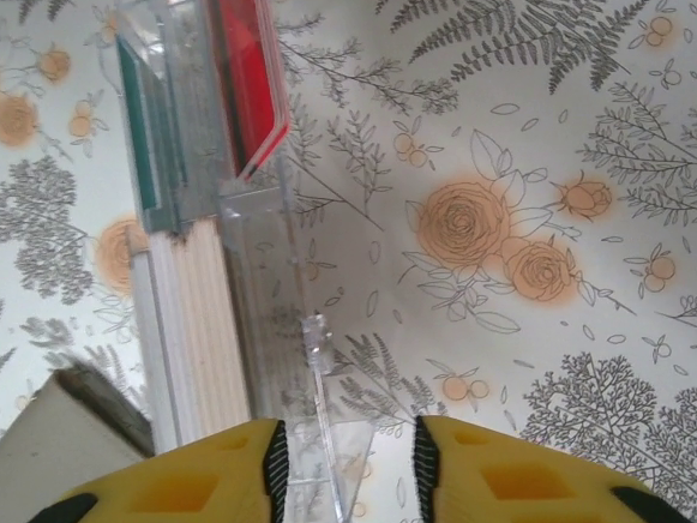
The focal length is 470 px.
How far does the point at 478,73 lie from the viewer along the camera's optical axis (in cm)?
22.2

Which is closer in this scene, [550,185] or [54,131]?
[550,185]

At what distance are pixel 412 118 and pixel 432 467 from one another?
179 millimetres

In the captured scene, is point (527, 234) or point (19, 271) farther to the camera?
point (19, 271)

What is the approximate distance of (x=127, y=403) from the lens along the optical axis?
0.247 meters

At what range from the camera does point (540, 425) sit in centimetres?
21.6

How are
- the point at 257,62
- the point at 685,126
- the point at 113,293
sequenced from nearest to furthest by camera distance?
the point at 257,62, the point at 685,126, the point at 113,293

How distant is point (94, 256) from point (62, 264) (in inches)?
0.78

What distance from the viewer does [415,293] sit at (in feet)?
0.739

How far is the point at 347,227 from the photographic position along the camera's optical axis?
23.1 centimetres

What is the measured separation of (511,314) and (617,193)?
0.239 ft

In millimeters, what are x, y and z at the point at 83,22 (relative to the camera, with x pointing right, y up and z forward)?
(-147, 132, 255)

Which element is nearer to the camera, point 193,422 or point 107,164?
point 193,422

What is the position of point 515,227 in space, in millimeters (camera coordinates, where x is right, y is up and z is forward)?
(78, 16, 219)

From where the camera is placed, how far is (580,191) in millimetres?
215

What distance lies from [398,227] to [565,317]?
0.087 meters

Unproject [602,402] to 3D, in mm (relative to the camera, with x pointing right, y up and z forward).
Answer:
(115, -64, 212)

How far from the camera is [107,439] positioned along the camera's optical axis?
234 millimetres

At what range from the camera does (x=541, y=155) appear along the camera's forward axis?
0.218 m

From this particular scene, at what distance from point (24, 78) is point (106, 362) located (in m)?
0.167

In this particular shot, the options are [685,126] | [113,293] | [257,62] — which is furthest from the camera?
[113,293]

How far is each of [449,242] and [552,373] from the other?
76 mm

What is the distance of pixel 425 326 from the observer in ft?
0.736
